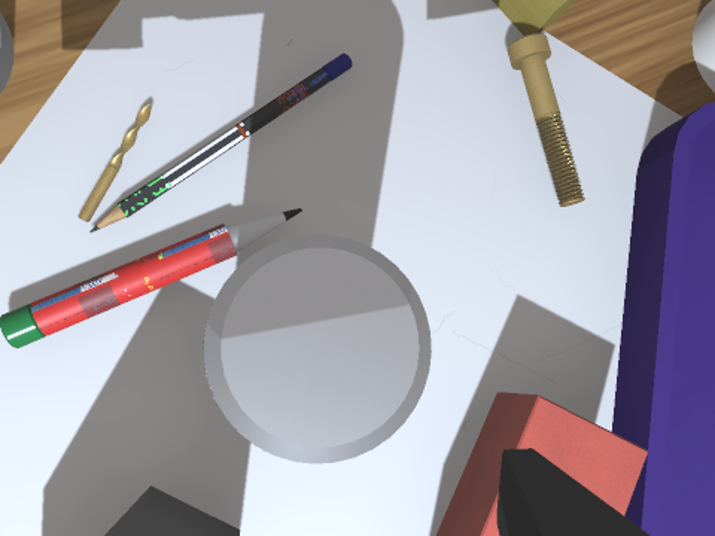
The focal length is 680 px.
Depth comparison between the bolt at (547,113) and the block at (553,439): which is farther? bolt
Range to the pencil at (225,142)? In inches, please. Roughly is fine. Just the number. 11
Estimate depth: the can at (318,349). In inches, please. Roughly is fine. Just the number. 6
